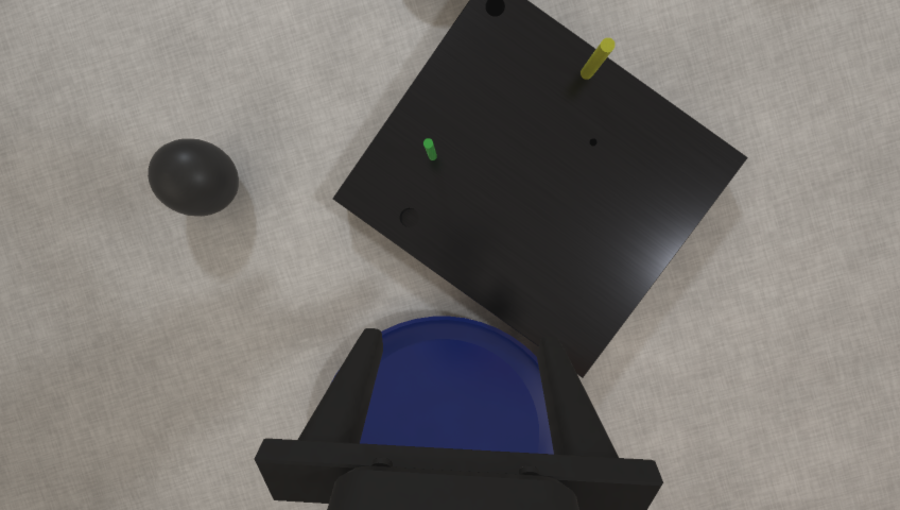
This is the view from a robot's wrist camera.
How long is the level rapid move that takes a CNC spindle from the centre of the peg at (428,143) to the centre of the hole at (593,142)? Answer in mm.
86
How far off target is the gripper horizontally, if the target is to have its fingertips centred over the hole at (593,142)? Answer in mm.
113
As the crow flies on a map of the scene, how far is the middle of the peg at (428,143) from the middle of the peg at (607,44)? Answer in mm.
93
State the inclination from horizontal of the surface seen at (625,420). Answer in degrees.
0
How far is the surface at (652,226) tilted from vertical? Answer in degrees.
90
